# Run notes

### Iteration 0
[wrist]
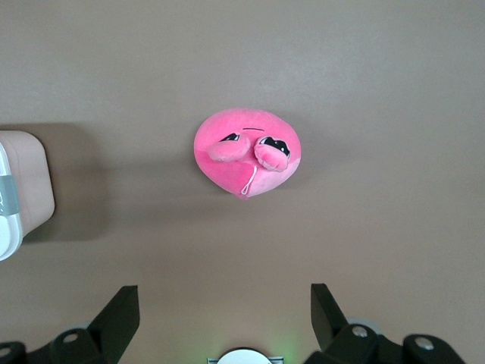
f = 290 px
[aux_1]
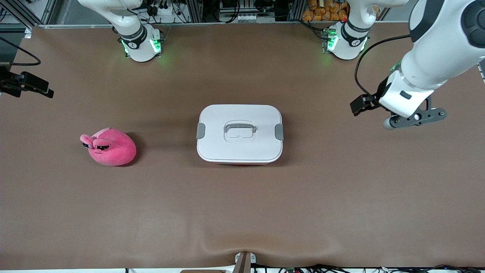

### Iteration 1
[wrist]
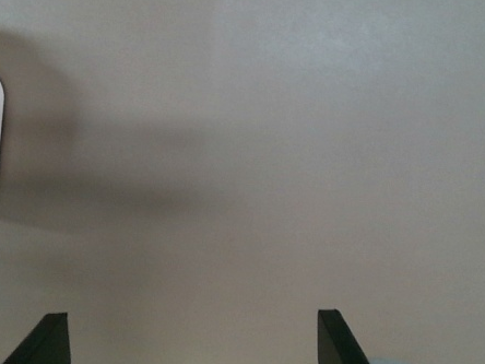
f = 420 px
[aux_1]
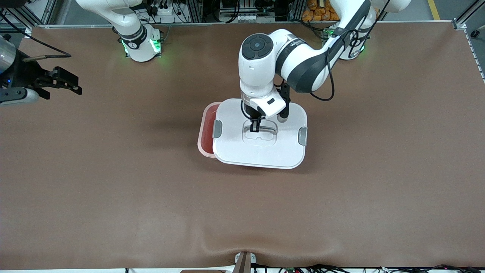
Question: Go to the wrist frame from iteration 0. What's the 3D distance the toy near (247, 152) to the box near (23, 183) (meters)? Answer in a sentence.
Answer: The box near (23, 183) lies at a distance from the toy near (247, 152) of about 0.410 metres.

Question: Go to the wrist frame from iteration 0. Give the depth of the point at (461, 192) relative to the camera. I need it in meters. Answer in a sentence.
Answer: The photo places the point at (461, 192) at a depth of 0.603 metres.


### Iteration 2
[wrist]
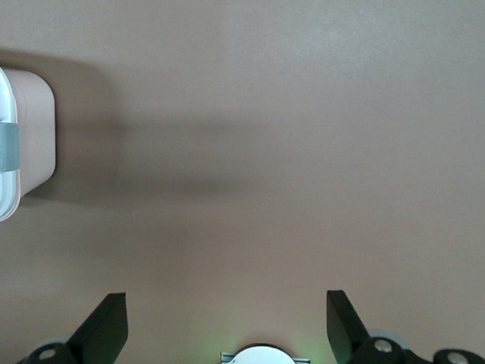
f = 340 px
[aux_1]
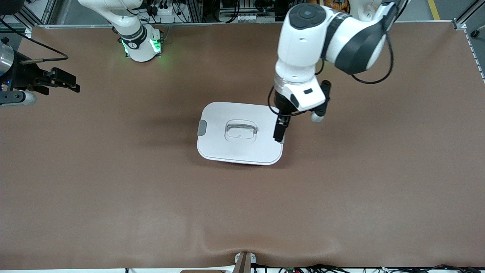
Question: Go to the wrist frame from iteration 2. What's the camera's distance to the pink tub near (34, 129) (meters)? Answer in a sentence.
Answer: The z-distance from the camera to the pink tub near (34, 129) is 0.517 metres.

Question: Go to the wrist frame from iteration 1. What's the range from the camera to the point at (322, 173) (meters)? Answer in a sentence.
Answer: Measured from the camera, the point at (322, 173) is 0.607 metres away.

